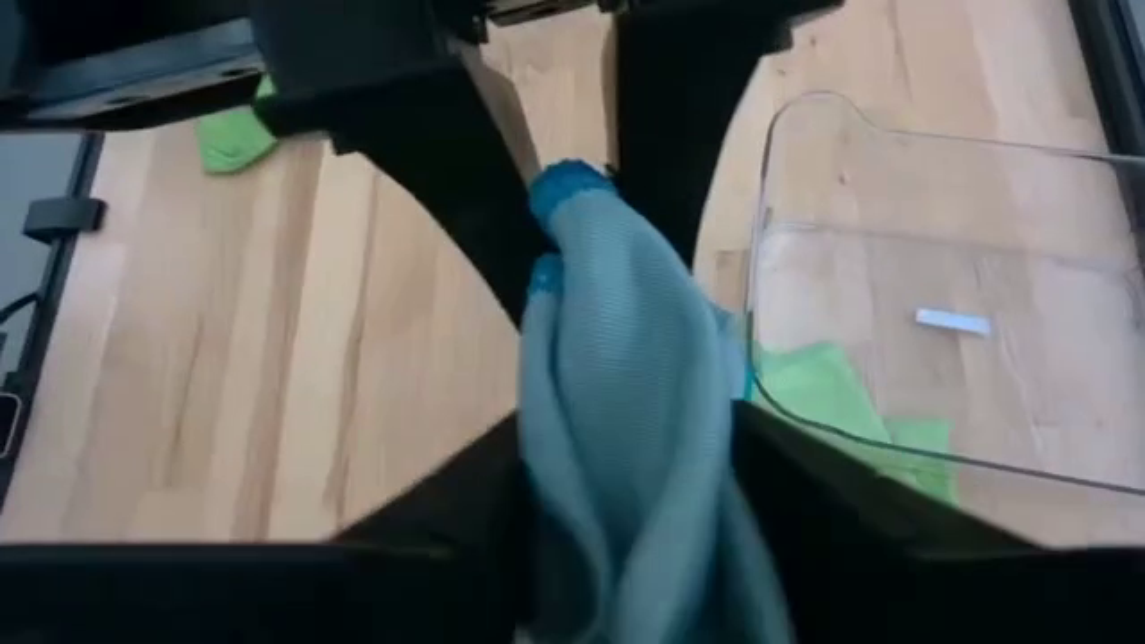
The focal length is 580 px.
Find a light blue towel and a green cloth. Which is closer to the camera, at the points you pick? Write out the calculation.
Light blue towel: pixel (653, 560), depth ≈ 7.1 cm
Green cloth: pixel (813, 383), depth ≈ 34.4 cm
Compare the depths: 7.1 < 34.4
Answer: light blue towel
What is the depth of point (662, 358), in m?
0.083
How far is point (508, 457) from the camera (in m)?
0.081
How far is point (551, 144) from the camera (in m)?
0.412
